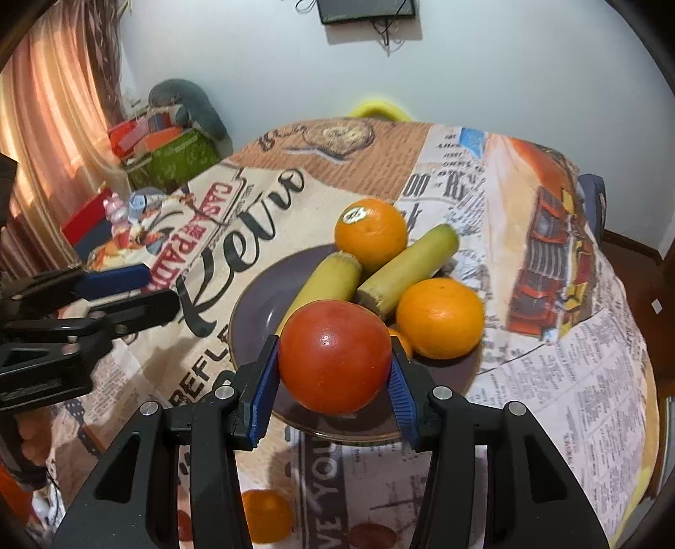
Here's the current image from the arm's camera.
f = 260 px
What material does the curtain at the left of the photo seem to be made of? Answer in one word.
Fabric
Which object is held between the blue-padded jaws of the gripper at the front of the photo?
A round red tomato is held between the jaws.
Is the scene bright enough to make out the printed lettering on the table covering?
Yes, the lighting is bright enough that the larger printed letters are easy to make out.
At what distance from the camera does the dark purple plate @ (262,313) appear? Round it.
~21 cm
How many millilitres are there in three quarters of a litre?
There are 750 millilitres in three quarters of a litre.
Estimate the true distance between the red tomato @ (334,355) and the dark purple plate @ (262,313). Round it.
~13 cm
